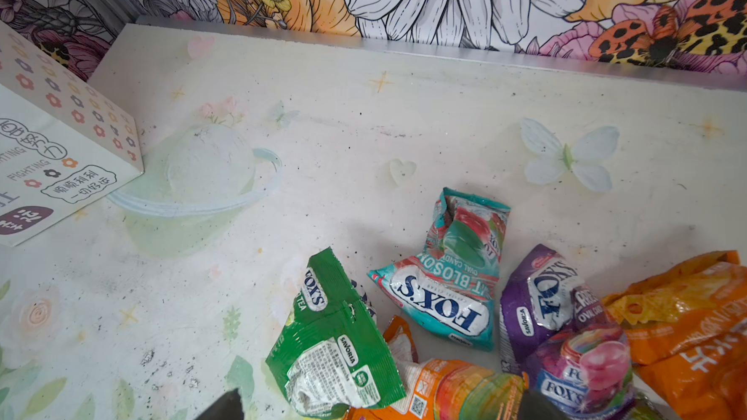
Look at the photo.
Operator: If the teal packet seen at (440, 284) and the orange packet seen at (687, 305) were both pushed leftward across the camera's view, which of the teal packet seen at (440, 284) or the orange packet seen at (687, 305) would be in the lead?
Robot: the teal packet
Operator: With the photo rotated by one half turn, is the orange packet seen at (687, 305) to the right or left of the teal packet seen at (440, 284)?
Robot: left
